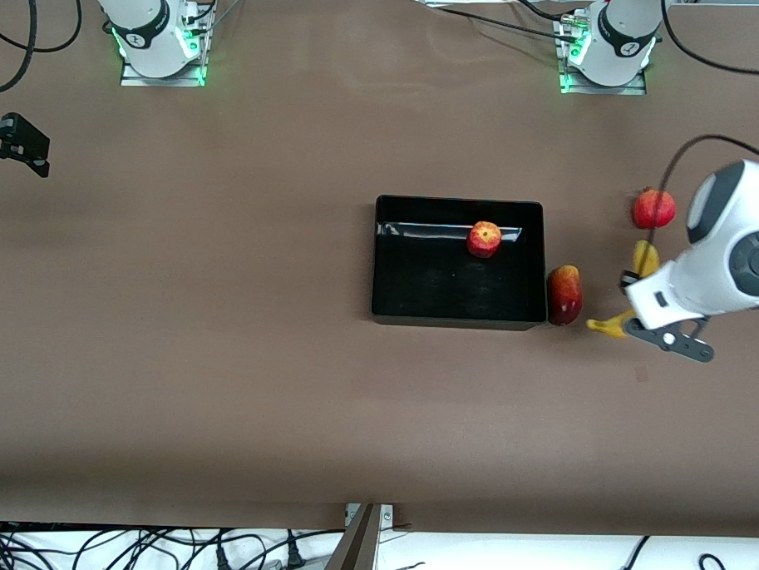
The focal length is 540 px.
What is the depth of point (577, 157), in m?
1.20
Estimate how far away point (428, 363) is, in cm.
105.3
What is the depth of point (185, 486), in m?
0.98
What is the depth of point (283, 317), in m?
1.08
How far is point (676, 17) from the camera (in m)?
1.32
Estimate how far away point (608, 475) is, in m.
0.98
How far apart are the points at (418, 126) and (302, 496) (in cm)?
80.2
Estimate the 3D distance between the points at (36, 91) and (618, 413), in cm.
143.6
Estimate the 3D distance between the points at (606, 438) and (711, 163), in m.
0.65
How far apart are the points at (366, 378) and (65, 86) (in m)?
0.97
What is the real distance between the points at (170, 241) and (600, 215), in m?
0.91
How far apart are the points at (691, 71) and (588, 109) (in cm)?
27.5
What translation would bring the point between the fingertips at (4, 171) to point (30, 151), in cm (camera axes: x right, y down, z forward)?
6.9, -1.3, -5.7
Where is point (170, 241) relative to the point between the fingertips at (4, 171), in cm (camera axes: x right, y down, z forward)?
4.0, 6.6, 44.4
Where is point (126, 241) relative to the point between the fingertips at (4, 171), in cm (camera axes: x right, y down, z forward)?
-5.2, 6.6, 44.4
